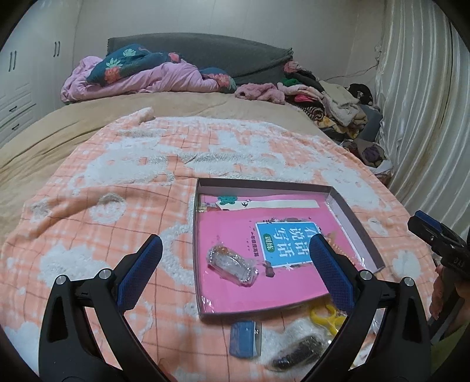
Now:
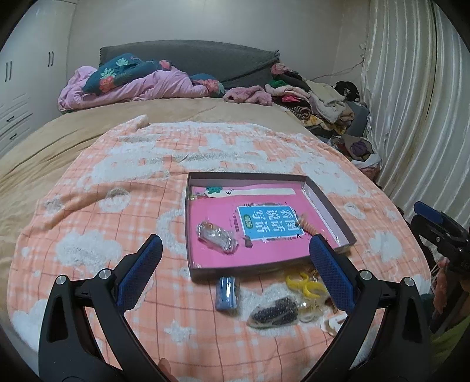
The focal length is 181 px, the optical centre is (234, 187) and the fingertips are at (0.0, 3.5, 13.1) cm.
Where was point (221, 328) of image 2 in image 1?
[235, 372]
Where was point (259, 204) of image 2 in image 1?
[280, 219]
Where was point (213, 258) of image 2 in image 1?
[228, 291]
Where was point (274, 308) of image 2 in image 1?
[297, 349]
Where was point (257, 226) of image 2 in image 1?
[279, 250]
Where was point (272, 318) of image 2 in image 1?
[295, 363]
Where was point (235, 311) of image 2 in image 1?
[254, 357]
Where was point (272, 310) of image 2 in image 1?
[295, 352]
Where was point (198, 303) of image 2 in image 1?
[209, 347]
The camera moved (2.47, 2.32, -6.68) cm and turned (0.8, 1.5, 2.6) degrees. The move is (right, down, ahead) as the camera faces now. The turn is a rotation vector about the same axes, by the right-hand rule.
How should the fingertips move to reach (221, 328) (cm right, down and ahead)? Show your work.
Match in image 1: (235, 372)
Lens distortion: too large to triangulate
Depth by eye ≈ 18.0 cm
Right of the camera ≈ -1.8 cm
Down from the camera ≈ 18.1 cm
Offset = (right, down, depth) - fingertips = (-1.8, 18.1, 18.0) - (0.0, 3.5, 13.1) = (-1.8, 14.6, 4.9) cm
Would the fingertips close on that exact spot? no
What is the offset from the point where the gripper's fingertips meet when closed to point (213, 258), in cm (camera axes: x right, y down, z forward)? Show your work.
Match in image 1: (228, 291)
Lens distortion: too large to triangulate
Depth by eye ≈ 26.4 cm
Right of the camera ≈ -3.3 cm
Down from the camera ≈ 11.0 cm
Offset = (right, down, depth) - fingertips = (-3.3, 11.0, 26.4) - (0.0, 3.5, 13.1) = (-3.3, 7.5, 13.3) cm
Would the fingertips close on that exact spot? no
